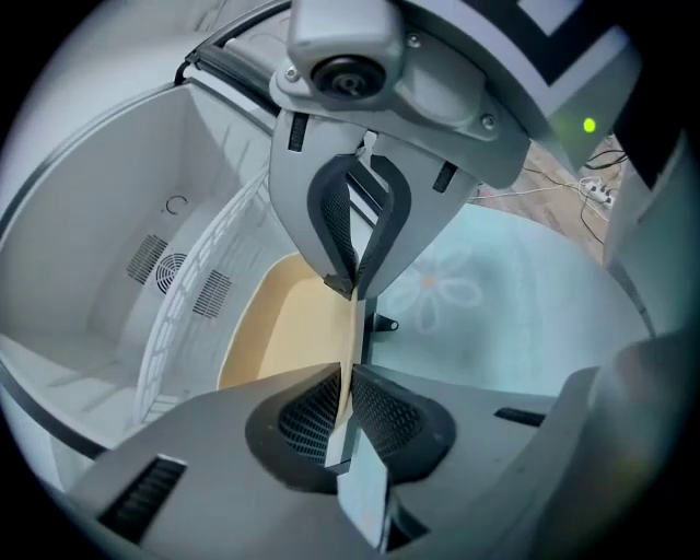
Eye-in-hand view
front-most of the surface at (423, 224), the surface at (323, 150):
surface at (323, 150)
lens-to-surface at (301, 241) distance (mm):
104
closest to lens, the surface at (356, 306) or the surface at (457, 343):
surface at (356, 306)
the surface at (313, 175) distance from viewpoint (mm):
76
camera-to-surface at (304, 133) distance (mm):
61
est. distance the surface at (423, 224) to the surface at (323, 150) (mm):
67
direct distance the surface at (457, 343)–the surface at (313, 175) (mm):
216
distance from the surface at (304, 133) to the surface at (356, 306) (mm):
109
